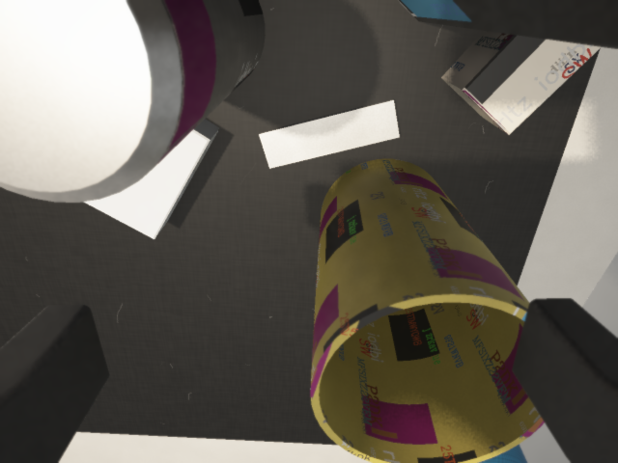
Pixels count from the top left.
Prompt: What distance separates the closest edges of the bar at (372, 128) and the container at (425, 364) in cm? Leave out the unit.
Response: 0.9

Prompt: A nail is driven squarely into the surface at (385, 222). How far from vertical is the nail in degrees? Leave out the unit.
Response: 88

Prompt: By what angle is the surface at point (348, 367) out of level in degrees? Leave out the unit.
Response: 88

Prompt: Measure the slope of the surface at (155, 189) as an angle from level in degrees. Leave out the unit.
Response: 0

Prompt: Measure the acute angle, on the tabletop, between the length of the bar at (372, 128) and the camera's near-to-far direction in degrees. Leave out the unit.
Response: 73

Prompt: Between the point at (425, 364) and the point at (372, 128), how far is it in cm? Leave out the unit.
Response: 11.1

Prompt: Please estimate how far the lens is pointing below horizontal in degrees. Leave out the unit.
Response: 62

